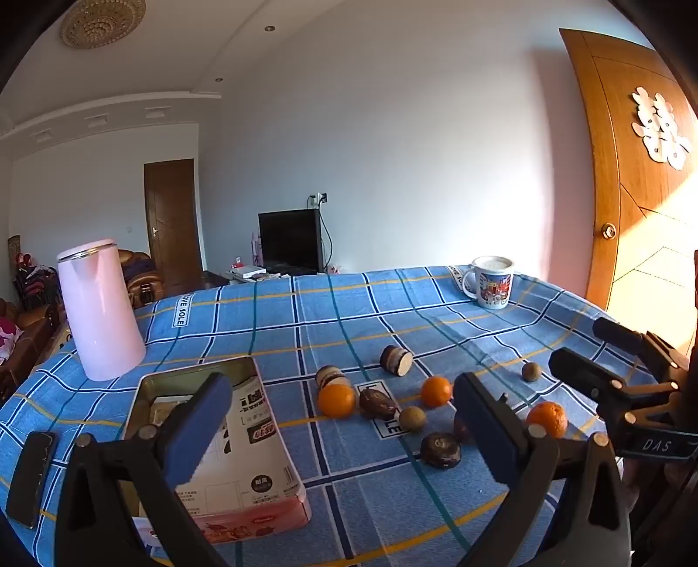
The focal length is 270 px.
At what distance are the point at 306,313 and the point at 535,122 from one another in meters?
1.263

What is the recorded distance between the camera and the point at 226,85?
240.5 cm

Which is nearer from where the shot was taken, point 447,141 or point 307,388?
point 307,388

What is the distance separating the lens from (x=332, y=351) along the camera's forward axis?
39.1cm

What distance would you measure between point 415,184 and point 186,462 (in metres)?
1.498

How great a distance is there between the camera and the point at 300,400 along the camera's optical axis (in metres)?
0.288

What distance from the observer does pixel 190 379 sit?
276 millimetres

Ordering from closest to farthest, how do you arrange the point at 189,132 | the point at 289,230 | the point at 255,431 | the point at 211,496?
the point at 211,496, the point at 255,431, the point at 289,230, the point at 189,132

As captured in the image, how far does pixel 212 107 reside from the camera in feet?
9.426

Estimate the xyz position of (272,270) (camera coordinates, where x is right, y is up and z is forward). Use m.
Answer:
(-0.590, 0.240, 2.207)

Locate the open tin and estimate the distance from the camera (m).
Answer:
[244, 510], 0.117 m

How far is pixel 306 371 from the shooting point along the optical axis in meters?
0.342

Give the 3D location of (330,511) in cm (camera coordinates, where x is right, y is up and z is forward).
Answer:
(-0.9, -16.2, 15.5)

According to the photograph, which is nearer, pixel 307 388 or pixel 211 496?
pixel 211 496

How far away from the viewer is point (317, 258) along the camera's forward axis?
5.844 feet

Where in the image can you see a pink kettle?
(97,309)

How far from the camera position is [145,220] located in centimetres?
317.4

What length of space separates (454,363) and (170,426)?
346 millimetres

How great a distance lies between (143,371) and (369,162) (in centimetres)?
157.2
